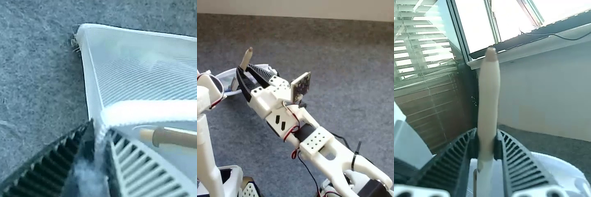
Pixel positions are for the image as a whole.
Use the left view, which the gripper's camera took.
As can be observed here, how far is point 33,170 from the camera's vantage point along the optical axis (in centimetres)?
10.3

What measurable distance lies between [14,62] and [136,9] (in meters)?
0.121

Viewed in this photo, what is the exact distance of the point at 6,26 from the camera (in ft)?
0.944

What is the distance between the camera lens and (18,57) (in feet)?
0.942

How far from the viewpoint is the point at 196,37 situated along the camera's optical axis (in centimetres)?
31.0

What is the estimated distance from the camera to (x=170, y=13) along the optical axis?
1.012ft

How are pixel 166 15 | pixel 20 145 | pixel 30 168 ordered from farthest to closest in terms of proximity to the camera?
pixel 166 15 > pixel 20 145 > pixel 30 168

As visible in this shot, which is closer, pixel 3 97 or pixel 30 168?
pixel 30 168

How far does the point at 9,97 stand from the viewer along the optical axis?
0.932ft

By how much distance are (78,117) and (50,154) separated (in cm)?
17.6

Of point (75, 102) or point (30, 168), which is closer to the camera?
point (30, 168)

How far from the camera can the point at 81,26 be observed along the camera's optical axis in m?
0.290

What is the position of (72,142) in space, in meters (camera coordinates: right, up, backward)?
(-0.009, -0.016, -0.122)

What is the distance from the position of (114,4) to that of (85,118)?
10.9 cm

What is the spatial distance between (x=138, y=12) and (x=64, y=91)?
101mm

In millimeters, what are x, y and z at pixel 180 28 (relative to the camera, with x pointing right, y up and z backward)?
(78, 66, -309)

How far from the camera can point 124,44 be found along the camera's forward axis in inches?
11.21

